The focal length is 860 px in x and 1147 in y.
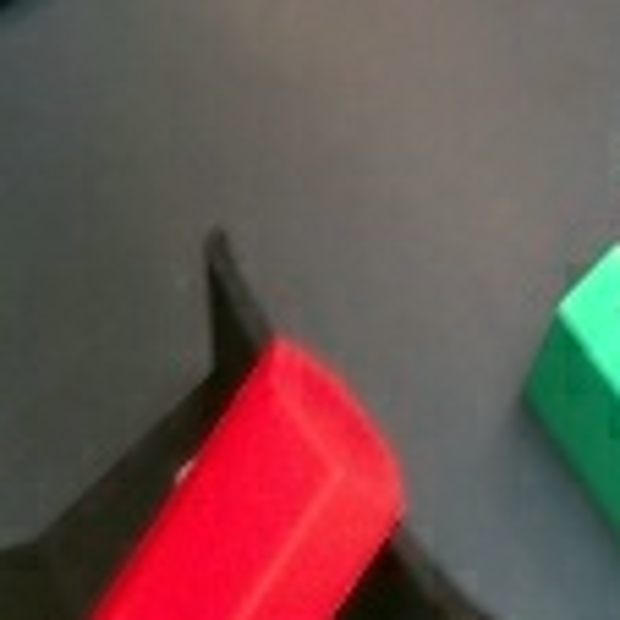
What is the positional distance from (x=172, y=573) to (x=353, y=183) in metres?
0.173

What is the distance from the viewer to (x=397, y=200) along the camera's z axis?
1.187ft

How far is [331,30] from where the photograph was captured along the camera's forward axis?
15.55 inches

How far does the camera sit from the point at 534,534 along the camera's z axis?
0.312 meters

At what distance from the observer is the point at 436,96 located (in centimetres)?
38.5

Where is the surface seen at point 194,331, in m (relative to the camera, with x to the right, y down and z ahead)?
(-0.042, 0.005, 0.335)

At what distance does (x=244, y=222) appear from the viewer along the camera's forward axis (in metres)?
0.354

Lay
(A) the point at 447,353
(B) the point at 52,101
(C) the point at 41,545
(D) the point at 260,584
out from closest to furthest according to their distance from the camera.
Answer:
(D) the point at 260,584 → (C) the point at 41,545 → (A) the point at 447,353 → (B) the point at 52,101

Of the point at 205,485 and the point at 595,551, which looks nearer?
the point at 205,485

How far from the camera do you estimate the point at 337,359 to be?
0.333 m

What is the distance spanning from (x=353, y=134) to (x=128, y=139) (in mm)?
95

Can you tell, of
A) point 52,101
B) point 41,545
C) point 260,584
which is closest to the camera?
point 260,584

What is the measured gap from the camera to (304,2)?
15.76 inches

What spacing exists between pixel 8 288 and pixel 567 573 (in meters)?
0.221

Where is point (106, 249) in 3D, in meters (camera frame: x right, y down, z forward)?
(-0.078, -0.019, 0.346)

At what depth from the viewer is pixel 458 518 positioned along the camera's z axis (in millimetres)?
313

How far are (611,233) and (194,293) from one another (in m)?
0.178

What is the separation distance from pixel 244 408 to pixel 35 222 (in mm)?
161

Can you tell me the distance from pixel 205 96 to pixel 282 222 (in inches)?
2.33

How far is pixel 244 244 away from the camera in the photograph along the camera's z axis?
13.79 inches

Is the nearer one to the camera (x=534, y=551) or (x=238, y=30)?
(x=534, y=551)

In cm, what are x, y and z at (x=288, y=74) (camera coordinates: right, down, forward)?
(-0.9, -8.0, 38.3)

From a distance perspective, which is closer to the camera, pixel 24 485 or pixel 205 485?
pixel 205 485
